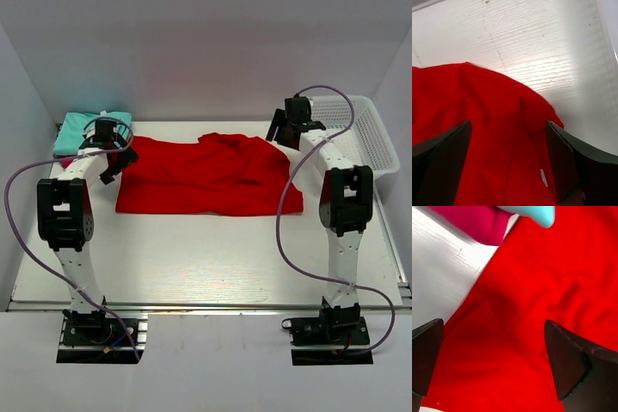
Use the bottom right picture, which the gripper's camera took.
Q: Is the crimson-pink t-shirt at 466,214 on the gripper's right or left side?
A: That's left.
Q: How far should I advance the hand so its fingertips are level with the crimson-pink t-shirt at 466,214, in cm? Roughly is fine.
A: 4 cm.
